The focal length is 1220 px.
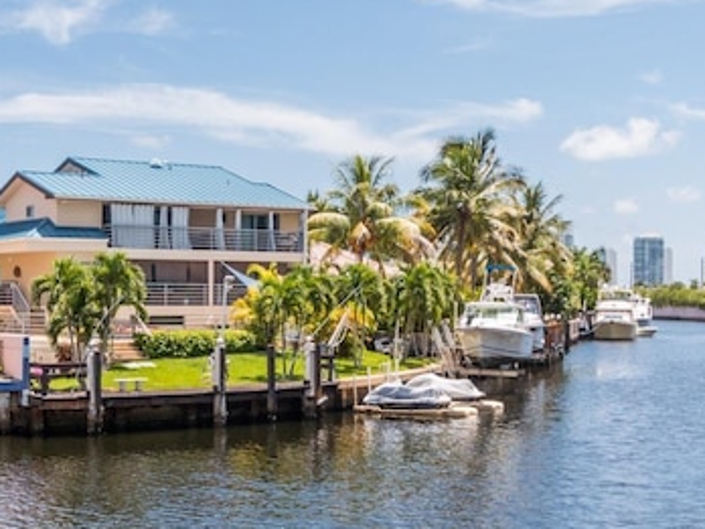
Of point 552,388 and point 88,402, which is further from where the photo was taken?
point 552,388

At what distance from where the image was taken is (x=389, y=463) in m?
38.0

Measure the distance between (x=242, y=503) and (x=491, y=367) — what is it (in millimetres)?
43727

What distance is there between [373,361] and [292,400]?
1405 centimetres

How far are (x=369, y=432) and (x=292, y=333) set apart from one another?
12.8m

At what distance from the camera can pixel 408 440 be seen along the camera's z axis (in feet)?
142

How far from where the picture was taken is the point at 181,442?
41115mm

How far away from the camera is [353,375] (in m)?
56.1

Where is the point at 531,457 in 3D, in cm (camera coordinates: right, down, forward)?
(580, 626, 4015)

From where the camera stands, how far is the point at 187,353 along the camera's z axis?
55.4 meters

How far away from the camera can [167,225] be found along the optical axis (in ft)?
211

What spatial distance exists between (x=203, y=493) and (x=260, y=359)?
2450 centimetres

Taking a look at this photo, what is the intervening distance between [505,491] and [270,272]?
90.4 feet

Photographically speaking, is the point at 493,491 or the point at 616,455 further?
the point at 616,455

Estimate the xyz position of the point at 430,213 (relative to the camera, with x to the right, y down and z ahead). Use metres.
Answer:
(5.04, -3.28, 80.58)

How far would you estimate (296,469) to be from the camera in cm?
3638

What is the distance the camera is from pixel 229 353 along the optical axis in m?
56.9

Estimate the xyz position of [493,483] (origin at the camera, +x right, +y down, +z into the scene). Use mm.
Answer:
(3935, 6142, 34532)

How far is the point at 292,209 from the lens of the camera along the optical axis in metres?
69.0

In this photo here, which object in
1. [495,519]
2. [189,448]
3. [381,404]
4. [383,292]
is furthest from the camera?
[383,292]

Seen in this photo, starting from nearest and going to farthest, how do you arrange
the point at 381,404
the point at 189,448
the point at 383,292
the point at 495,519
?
the point at 495,519 < the point at 189,448 < the point at 381,404 < the point at 383,292

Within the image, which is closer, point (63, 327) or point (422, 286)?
point (63, 327)

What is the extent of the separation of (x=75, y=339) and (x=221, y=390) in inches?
275
